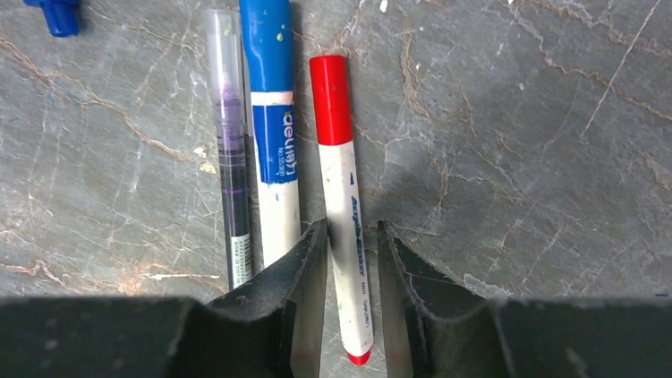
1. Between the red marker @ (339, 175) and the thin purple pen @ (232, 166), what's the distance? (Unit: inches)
Just about 1.6 in.
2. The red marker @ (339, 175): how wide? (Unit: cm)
I'd estimate 1.3 cm.
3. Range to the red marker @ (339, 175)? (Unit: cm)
Roughly 14.0 cm from the viewpoint.
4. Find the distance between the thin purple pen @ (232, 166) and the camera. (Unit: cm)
About 14.6 cm from the camera.
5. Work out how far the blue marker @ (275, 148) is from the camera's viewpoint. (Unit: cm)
The depth is 13.6 cm.
